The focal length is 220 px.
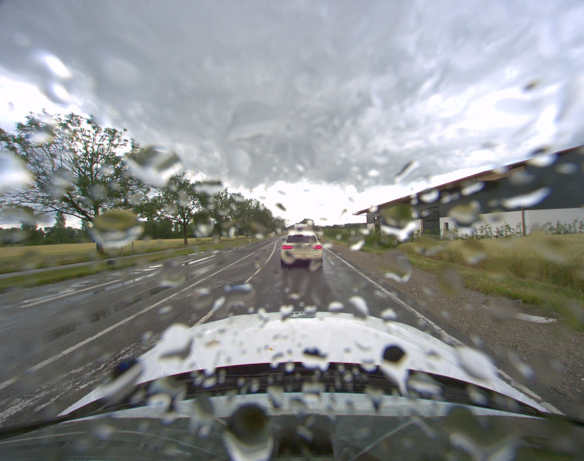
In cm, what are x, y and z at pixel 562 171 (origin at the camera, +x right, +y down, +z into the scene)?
(2796, -597, 2290)

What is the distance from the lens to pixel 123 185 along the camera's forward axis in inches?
803

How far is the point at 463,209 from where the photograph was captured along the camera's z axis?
3232cm

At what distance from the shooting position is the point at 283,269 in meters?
8.55

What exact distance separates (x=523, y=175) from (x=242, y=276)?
31553 millimetres

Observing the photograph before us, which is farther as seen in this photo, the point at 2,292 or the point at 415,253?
the point at 415,253

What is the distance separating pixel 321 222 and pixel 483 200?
111 ft

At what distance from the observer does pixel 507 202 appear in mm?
25430

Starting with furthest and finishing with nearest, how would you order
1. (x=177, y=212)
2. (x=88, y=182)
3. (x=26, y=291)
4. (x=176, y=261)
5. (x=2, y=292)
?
(x=177, y=212), (x=88, y=182), (x=176, y=261), (x=2, y=292), (x=26, y=291)

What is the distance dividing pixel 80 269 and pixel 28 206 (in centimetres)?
796

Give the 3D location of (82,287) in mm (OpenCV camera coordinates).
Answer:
(-6933, 1871, 7079)

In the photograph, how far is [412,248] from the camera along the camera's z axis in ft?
48.0

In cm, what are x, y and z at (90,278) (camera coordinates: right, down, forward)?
(-834, 198, 886)

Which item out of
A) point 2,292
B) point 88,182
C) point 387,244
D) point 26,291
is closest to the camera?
point 26,291

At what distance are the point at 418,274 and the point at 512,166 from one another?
962 inches

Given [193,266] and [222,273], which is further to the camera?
[193,266]

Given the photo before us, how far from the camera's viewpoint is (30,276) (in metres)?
10.1

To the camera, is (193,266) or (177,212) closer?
(193,266)

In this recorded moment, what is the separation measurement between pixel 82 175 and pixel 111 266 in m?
13.1

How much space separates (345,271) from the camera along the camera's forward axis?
25.9ft

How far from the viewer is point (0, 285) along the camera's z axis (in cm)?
857

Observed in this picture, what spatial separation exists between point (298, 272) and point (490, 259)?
7.52 meters

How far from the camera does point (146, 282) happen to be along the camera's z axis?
7322 millimetres
